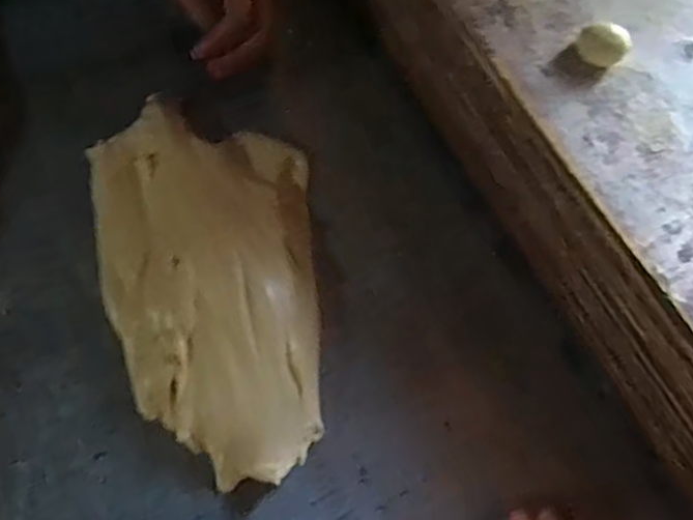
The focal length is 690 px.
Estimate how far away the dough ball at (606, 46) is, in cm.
46.3
